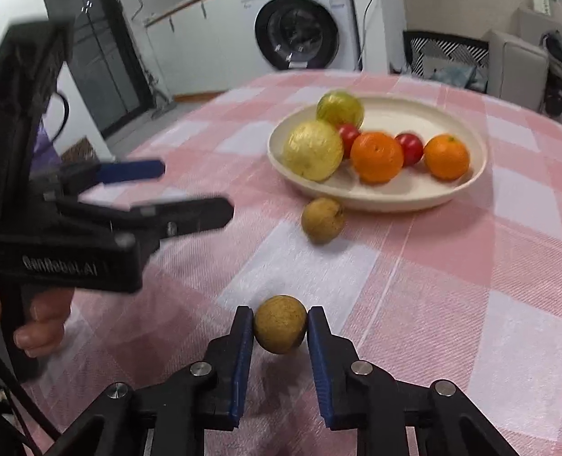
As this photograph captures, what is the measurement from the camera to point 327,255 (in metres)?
0.176

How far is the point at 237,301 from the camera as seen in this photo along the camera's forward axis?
16.5 centimetres

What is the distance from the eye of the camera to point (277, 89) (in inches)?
17.79

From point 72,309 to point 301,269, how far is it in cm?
20.1

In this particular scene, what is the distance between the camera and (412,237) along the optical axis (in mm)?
171

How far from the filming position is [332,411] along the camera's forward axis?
0.195ft

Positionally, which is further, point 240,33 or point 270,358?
point 240,33

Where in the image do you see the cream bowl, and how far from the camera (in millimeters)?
[475, 149], 196 millimeters

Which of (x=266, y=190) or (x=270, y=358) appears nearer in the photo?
(x=270, y=358)

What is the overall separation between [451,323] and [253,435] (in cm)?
11.9

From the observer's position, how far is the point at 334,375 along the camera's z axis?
0.237 ft

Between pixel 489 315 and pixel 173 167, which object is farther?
pixel 173 167

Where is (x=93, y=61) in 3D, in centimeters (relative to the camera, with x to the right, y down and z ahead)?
(-150.5, -139.7, 157.2)

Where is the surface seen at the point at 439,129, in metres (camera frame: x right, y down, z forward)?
(0.165, -0.106, 0.246)

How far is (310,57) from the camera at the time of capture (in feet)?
4.001

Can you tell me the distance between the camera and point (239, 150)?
30.6 centimetres

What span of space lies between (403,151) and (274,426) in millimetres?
203

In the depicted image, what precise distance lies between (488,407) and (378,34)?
1.388 metres
